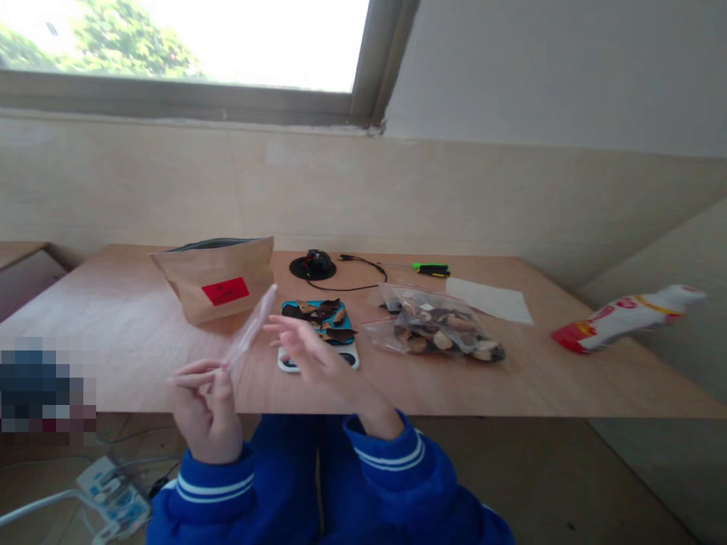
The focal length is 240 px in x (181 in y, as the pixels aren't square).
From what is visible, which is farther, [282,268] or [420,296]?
[282,268]

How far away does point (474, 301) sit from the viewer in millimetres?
633

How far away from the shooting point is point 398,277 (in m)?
0.662

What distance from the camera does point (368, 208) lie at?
634 millimetres

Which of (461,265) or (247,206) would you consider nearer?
(247,206)

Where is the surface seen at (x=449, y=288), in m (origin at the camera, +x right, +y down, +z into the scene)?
(0.202, 0.052, 0.664)

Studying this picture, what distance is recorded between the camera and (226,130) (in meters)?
0.430

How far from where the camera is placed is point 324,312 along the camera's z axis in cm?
45.8

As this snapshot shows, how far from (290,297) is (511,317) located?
476mm

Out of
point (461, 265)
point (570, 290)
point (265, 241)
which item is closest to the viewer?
point (265, 241)

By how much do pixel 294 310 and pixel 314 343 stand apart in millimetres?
225

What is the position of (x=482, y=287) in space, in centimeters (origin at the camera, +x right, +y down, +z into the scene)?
(28.2, 5.0, 68.9)

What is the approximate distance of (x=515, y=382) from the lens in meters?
0.466

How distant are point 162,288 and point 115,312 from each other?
0.111 m

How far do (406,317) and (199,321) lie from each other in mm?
378

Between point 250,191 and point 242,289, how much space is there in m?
0.350

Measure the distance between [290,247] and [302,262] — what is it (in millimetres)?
110

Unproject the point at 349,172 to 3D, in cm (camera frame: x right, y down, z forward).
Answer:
(-3.6, -30.1, 55.6)

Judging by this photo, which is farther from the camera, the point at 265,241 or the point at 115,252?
the point at 115,252

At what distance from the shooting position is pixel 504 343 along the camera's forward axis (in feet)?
1.755

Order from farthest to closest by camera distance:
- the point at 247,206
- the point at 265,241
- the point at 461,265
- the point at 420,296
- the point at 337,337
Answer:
the point at 461,265 → the point at 247,206 → the point at 420,296 → the point at 337,337 → the point at 265,241

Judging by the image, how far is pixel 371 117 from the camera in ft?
1.590

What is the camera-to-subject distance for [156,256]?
26.8 centimetres
